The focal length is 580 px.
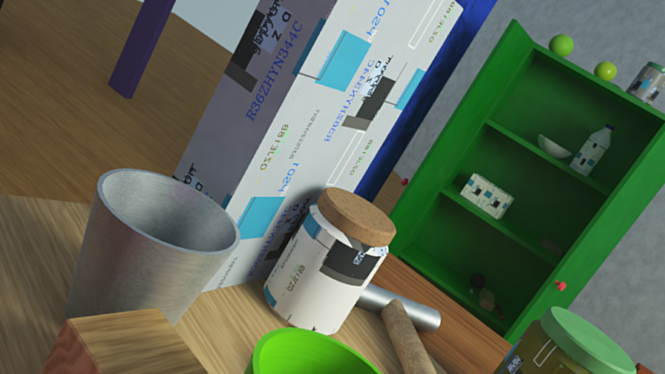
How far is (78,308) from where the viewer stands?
0.343 metres

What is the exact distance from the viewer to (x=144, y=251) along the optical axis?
31.3 cm

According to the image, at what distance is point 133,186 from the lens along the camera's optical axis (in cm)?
37.6

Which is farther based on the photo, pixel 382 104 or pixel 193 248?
pixel 382 104

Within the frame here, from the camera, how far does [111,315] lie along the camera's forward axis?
29.5 cm

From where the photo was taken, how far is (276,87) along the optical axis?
392 millimetres

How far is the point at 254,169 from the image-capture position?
41.1 centimetres

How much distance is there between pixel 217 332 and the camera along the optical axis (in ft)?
1.391

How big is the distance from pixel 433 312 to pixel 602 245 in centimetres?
138.5

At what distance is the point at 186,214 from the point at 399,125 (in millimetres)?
1584

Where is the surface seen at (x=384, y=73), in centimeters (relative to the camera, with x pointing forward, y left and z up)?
(47.2, -4.2, 9.3)

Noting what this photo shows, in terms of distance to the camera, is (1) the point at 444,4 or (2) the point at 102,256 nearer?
(2) the point at 102,256

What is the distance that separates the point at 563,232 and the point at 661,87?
23.45 inches

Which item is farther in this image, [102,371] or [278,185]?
[278,185]

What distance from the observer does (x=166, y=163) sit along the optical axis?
2526 mm

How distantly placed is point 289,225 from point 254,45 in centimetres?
16.9

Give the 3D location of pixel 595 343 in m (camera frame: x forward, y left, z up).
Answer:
(0.466, -0.213, -0.127)
